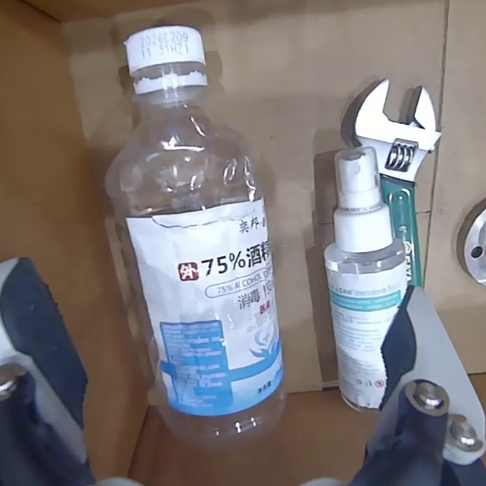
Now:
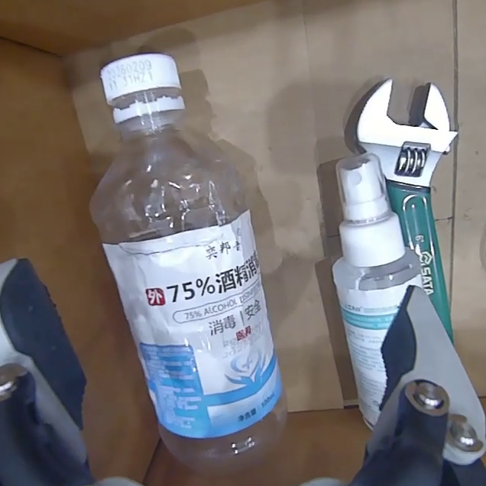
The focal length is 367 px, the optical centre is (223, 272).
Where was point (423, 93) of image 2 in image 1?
[414, 95]
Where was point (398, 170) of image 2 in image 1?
[388, 165]
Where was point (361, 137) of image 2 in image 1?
[358, 131]
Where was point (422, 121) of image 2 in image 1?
[412, 121]
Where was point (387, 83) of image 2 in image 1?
[384, 83]
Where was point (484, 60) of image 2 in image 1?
[466, 70]
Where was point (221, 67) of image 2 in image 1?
[231, 52]
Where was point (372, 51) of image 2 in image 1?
[371, 52]
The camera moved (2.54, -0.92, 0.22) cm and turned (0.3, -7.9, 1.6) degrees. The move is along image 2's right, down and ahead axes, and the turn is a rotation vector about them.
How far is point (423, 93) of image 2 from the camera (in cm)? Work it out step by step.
Same point in image 1: (414, 95)
Lens distortion: too large to triangulate
Depth by eye ≈ 15.9 cm
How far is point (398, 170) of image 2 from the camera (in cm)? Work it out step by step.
Same point in image 1: (388, 165)
Lens distortion: small
Corrected for the turn = (388, 165) rotated by (-0.3, 7.9, -1.6) degrees = (450, 153)
Disparity in x = 450 − 398 = 52 px
Pixels from centre = 450 − 223 = 227 px
Depth = (focal length × move right − pixels from centre × move ahead) ÷ disparity = (367 × 2.54 − 227 × 0.22) ÷ 52 = (932.18 − 49.94) ÷ 52 = 882.24 ÷ 52 = 17.0 cm
